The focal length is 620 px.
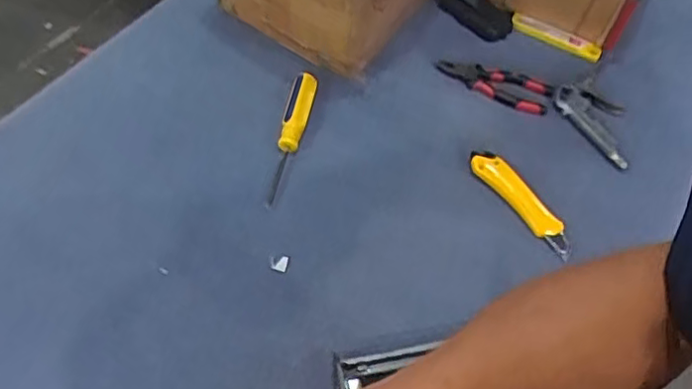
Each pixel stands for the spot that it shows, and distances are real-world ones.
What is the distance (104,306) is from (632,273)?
52.0cm

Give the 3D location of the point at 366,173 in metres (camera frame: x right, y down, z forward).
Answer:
(0.025, -0.026, 0.749)

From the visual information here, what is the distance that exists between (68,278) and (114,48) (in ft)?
1.190

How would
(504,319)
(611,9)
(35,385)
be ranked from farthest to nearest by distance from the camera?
(611,9), (35,385), (504,319)

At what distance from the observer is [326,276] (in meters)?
0.671

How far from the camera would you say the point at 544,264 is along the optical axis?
0.699m

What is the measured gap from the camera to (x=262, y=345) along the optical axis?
0.627 metres

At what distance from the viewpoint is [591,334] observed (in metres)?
0.324

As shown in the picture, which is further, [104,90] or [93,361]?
[104,90]

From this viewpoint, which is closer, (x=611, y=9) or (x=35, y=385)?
(x=35, y=385)

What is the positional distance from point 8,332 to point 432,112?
21.47 inches

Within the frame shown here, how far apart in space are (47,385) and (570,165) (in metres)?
0.622

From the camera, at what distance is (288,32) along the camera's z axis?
31.94 inches

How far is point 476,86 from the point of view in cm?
81.9

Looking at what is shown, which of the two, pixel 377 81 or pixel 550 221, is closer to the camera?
pixel 550 221

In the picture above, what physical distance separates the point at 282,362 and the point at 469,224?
262 mm

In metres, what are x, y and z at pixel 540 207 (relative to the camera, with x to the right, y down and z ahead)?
(0.227, 0.016, 0.720)

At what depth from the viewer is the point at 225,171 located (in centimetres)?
73.8

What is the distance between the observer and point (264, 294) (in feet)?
2.157

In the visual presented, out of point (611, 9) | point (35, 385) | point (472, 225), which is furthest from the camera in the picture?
point (611, 9)

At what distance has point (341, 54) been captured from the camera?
0.795 metres

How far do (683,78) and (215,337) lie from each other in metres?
0.753

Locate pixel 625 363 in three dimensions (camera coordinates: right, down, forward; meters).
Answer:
(0.148, 0.090, 0.328)
